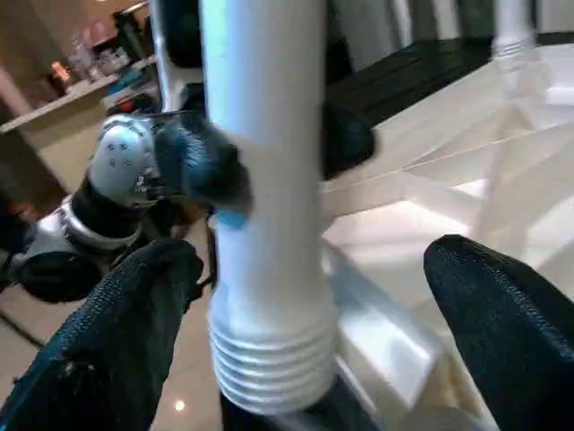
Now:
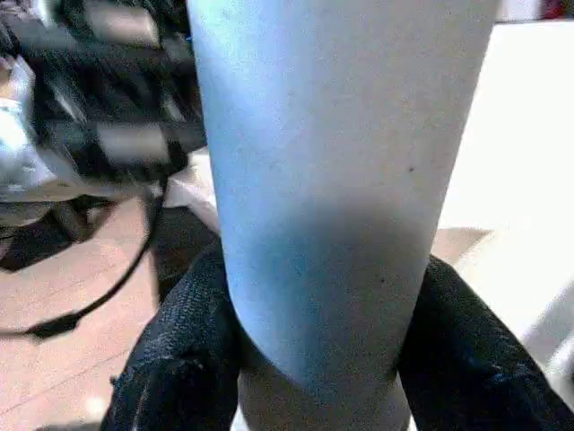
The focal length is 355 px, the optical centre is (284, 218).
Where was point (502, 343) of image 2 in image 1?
on the gripper
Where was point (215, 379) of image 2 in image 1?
on the gripper
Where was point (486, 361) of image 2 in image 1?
on the gripper
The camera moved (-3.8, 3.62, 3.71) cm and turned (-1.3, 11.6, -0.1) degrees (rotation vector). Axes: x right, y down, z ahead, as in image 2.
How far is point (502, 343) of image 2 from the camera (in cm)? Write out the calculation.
Match in image 1: it moves with the camera, so can't triangulate
Depth by eye ≈ 6.3 cm
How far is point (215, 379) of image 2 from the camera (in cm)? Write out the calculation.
Match in image 1: it moves with the camera, so can't triangulate
Depth by eye ≈ 6.4 cm
